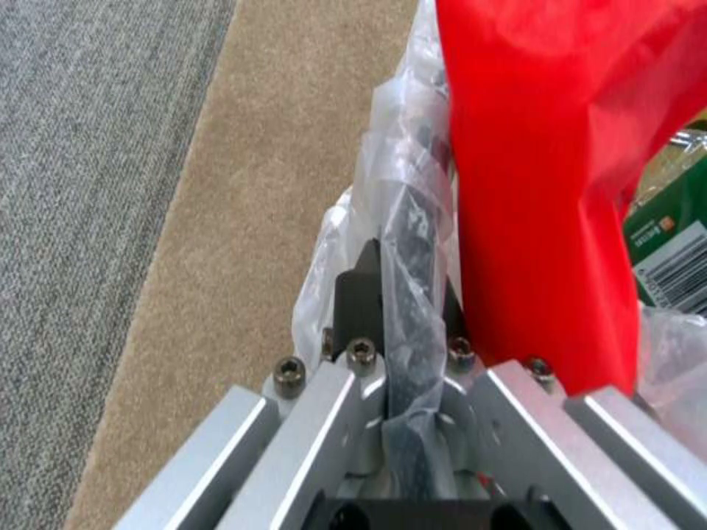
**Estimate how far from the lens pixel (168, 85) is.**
420 mm

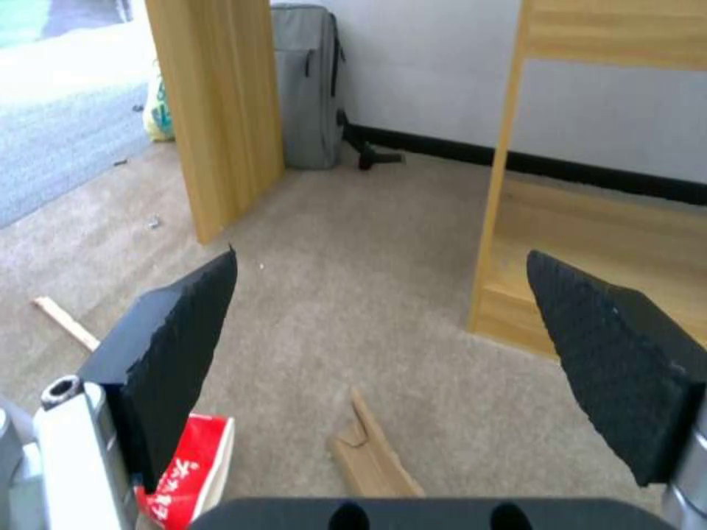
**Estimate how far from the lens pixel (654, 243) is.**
719 mm

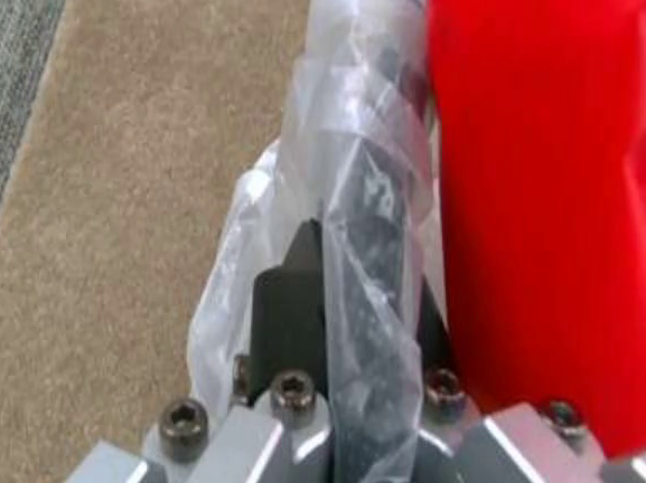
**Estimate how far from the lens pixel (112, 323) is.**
341 mm

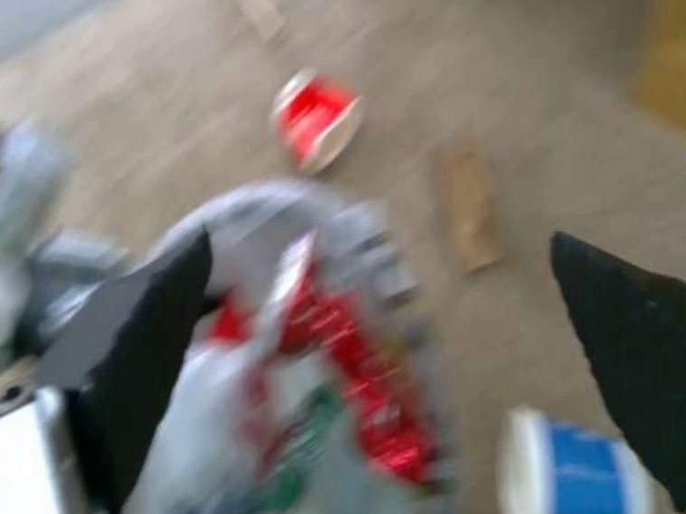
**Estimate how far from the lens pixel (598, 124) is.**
694 mm

